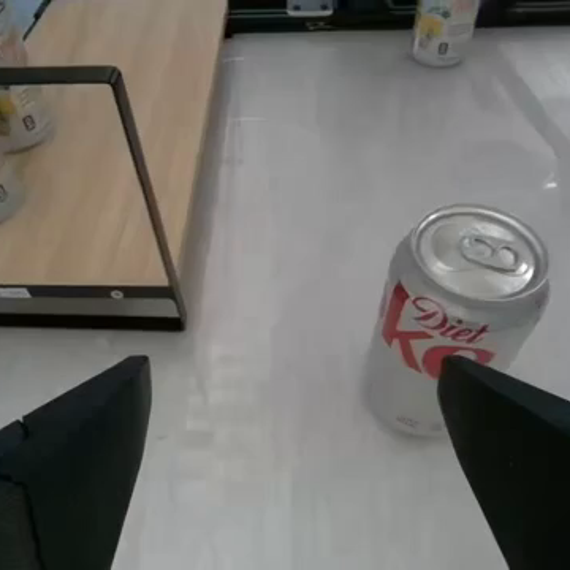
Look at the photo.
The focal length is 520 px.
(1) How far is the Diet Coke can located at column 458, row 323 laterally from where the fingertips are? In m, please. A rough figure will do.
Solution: 0.07 metres to the right
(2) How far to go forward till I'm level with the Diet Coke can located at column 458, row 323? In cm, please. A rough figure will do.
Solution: 9 centimetres
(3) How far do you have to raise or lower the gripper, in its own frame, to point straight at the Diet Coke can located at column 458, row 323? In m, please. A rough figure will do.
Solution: 0.03 metres down
